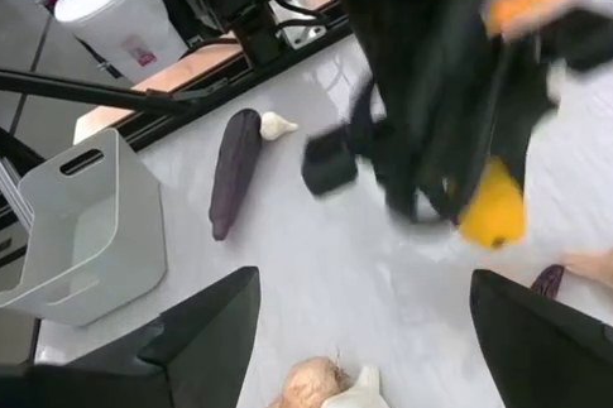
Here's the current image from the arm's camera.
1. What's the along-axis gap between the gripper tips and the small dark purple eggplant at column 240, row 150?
approximately 34.3 cm
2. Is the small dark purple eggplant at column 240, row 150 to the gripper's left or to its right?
left
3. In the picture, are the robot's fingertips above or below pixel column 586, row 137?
below
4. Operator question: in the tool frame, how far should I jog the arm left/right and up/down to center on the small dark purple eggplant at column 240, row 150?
10.8 cm to the left, 3.8 cm down
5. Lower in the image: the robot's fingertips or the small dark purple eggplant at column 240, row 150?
the robot's fingertips
